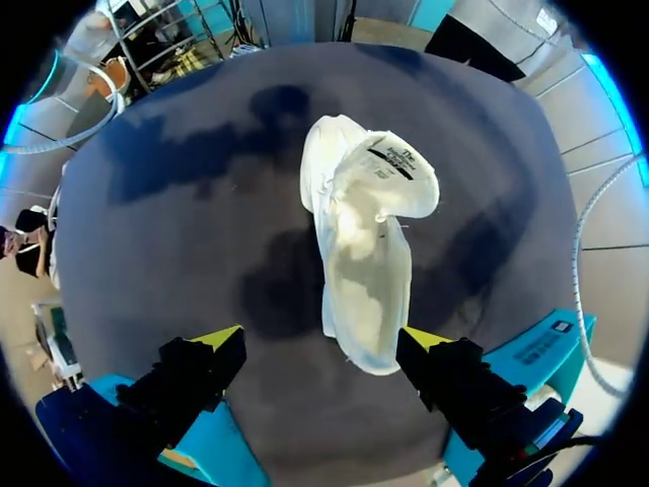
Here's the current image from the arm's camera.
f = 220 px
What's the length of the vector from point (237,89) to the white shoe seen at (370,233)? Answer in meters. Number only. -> 0.336
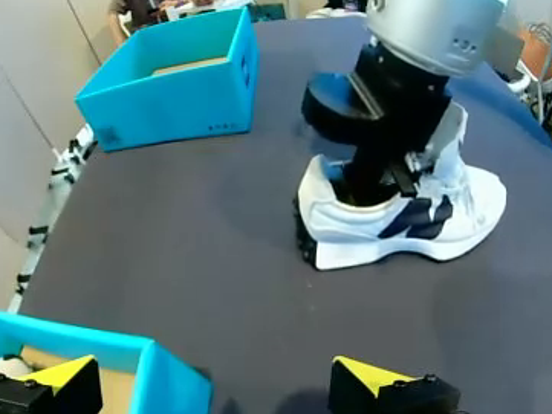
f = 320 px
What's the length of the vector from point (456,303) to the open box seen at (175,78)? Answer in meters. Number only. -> 0.501
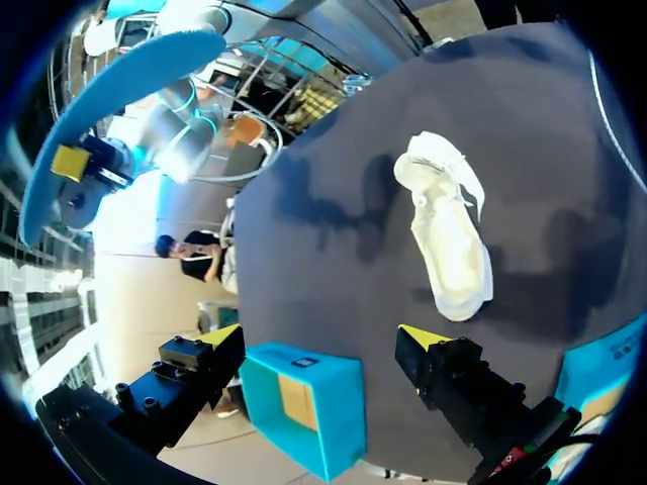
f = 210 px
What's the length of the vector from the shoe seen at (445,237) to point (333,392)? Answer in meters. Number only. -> 0.329
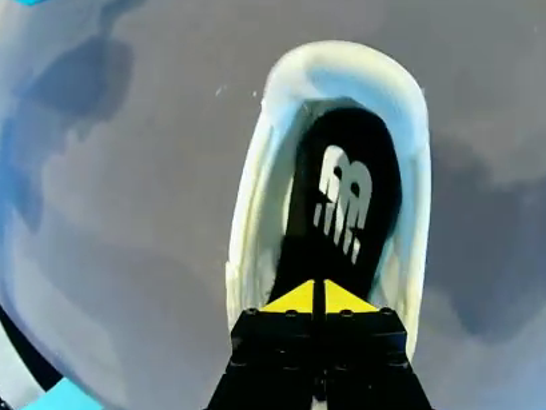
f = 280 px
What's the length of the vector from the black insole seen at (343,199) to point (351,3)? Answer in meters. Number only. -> 0.137
